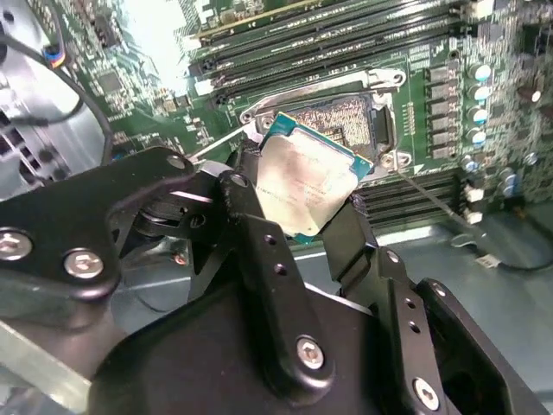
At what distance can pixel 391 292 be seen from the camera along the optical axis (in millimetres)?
95

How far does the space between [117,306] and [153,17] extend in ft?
0.748

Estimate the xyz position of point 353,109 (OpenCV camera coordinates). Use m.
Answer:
(0.048, -0.059, 0.209)

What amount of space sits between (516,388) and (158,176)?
0.343ft

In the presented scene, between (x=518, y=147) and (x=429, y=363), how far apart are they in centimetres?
21.1

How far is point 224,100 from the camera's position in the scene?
201mm

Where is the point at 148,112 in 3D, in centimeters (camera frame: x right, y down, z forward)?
(-8.1, -6.0, 22.0)

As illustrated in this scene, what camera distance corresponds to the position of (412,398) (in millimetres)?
64

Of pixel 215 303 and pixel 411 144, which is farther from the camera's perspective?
pixel 411 144

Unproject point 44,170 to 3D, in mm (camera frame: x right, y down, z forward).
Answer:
(-171, -26, 251)

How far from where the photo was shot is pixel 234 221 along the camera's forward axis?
0.300 ft

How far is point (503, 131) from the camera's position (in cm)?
21.9

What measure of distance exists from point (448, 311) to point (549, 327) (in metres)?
0.132

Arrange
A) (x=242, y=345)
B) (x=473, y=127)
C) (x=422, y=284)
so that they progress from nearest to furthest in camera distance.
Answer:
(x=242, y=345), (x=422, y=284), (x=473, y=127)

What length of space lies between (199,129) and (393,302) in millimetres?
174

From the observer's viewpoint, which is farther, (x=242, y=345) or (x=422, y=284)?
(x=422, y=284)

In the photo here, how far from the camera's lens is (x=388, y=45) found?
7.51 inches

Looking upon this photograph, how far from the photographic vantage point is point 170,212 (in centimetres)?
10.0

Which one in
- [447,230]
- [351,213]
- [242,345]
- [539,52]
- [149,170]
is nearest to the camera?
[242,345]

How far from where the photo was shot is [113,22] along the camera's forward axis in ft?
0.623

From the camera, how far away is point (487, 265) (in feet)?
0.740

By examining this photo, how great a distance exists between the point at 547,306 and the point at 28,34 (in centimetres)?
34.6

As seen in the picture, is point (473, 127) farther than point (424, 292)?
Yes
